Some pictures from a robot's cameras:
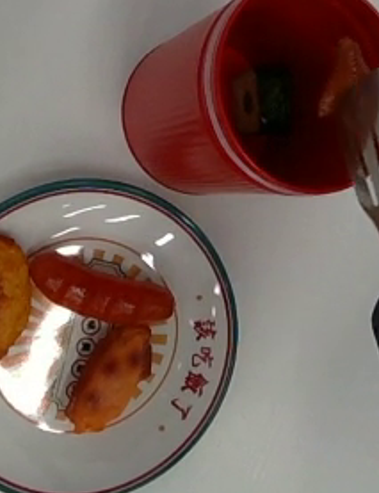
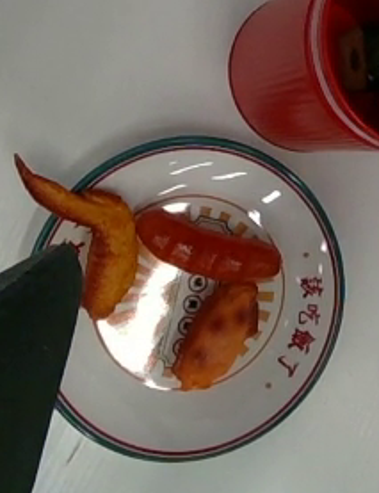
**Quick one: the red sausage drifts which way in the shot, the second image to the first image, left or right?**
Left

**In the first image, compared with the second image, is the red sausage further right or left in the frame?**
Left

